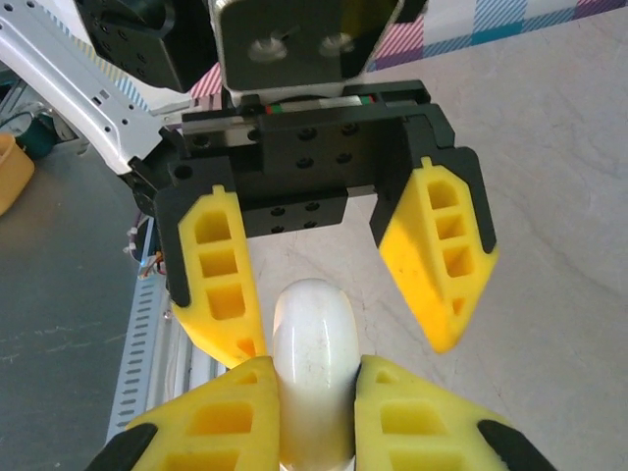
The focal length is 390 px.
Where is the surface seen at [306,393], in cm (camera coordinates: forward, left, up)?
(7.6, 0.1, -3.1)

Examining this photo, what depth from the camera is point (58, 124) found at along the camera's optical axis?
2.388ft

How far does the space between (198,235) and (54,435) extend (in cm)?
43.5

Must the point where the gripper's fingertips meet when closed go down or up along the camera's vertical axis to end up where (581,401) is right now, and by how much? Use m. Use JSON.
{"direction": "down", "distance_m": 0.105}

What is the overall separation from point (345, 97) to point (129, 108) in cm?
31.7

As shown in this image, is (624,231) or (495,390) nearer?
(495,390)

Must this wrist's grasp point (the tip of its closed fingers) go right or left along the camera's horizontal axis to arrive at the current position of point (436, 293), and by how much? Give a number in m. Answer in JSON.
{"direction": "right", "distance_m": 0.040}

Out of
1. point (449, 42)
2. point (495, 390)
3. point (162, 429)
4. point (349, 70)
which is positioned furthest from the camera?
point (449, 42)

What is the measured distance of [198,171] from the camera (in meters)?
0.123

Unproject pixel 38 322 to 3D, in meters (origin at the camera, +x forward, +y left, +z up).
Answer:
(0.502, 0.356, -0.112)

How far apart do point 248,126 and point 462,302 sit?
0.307 feet

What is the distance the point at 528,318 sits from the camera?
37.2 centimetres

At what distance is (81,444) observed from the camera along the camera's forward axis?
399 mm

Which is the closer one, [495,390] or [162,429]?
[162,429]

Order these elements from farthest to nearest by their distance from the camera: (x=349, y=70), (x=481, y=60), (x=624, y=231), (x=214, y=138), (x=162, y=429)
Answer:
(x=481, y=60)
(x=624, y=231)
(x=214, y=138)
(x=349, y=70)
(x=162, y=429)

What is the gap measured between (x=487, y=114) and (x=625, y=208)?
0.211 meters

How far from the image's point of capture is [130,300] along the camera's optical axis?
0.492 meters

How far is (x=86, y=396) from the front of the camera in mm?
429

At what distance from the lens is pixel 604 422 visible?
1.025 ft

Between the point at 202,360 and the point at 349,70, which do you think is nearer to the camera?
the point at 349,70

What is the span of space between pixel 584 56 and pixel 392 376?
0.686m

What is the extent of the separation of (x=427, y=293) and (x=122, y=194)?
59.5cm

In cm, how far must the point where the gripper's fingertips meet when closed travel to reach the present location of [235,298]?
3.8

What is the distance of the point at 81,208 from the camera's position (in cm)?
61.5

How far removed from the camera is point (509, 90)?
1.825ft

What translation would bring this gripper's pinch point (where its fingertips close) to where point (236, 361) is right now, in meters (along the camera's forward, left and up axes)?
(0.021, 0.023, -0.002)

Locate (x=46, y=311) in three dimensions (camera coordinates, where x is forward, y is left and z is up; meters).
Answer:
(0.510, 0.351, -0.100)
